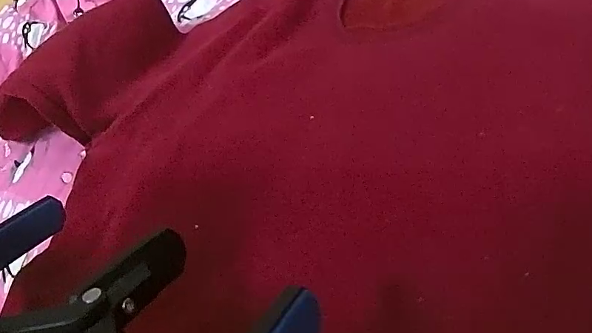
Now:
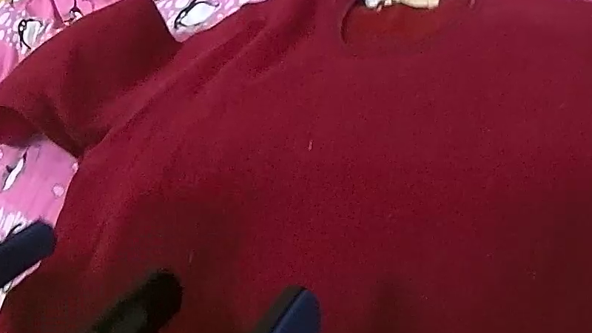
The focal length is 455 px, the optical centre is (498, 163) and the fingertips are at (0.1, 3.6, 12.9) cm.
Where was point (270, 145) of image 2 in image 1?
[273, 126]
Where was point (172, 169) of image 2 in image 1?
[177, 159]
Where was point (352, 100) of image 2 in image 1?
[351, 79]
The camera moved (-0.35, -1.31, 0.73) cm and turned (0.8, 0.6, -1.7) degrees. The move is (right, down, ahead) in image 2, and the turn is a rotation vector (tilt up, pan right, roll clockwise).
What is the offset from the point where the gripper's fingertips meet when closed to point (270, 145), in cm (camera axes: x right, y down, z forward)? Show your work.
Same point in image 1: (273, 126)
Lens distortion: too large to triangulate
Depth by eye ≈ 20.7 cm
Right of the camera ≈ -11.4 cm
Down from the camera ≈ -0.9 cm
From the fingertips = (right, down, depth) - fingertips = (-11.4, -0.9, 20.7) - (0.1, 3.6, 12.9) = (-11.5, -4.5, 7.8) cm
Is that point where the fingertips would close? no
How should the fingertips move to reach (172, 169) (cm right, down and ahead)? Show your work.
Same point in image 1: (177, 159)
Lens distortion: too large to triangulate
Depth by eye ≈ 19.6 cm
Right of the camera ≈ -17.4 cm
Down from the camera ≈ 0.4 cm
From the fingertips = (right, down, depth) - fingertips = (-17.4, 0.4, 19.6) - (0.1, 3.6, 12.9) = (-17.5, -3.2, 6.7) cm
Is that point where the fingertips would close? no
